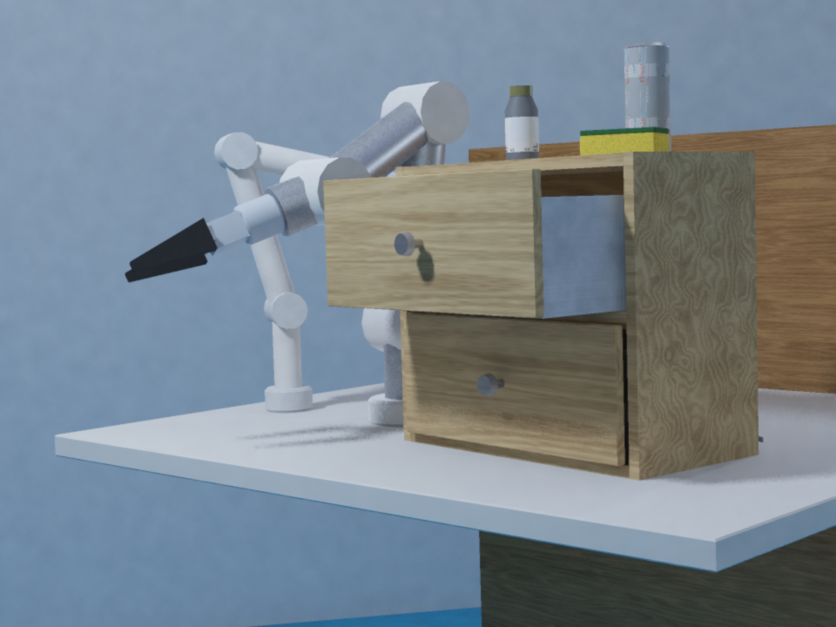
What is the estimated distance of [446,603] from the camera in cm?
436.5

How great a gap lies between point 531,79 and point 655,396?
9.463 feet

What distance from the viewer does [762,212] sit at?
7.212ft

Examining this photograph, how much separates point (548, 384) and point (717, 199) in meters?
0.280

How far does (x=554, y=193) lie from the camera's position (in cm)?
188.0

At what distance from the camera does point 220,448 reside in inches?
71.25

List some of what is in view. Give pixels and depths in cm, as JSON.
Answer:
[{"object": "can", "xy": [647, 85], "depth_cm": 166.8}, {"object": "bottle", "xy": [522, 124], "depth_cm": 179.6}]

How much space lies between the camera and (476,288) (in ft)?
4.950

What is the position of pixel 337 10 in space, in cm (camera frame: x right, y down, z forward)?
(-23.7, -89.2, 417.8)

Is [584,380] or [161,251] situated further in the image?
[161,251]

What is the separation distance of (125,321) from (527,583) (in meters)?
1.923

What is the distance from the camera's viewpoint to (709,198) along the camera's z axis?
62.14 inches

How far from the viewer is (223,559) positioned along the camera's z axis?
4225 mm

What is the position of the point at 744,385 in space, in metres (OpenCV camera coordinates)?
(0.376, 0.083, 1.632)

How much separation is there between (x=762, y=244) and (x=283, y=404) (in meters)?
0.780

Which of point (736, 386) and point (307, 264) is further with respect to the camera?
point (307, 264)

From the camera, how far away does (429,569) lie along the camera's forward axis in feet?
14.263

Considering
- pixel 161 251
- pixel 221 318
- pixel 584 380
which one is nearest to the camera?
pixel 584 380
